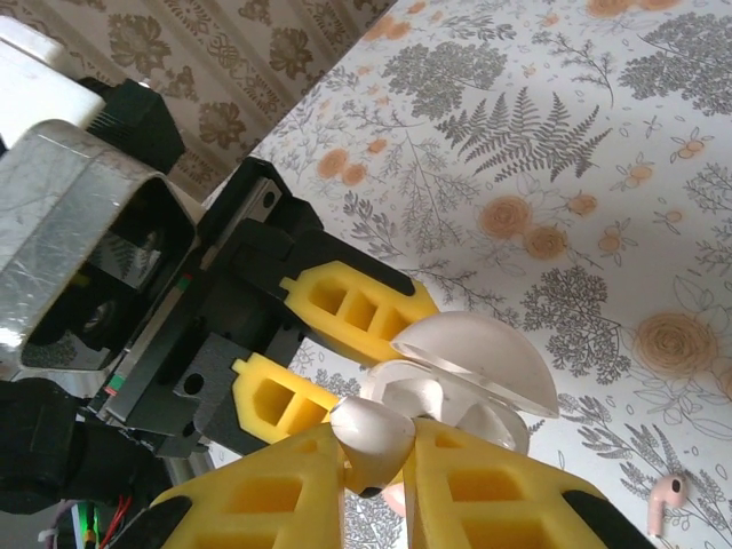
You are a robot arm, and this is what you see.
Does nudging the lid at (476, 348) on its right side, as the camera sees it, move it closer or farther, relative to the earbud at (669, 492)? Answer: farther
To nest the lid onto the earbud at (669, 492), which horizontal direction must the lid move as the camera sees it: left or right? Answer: right
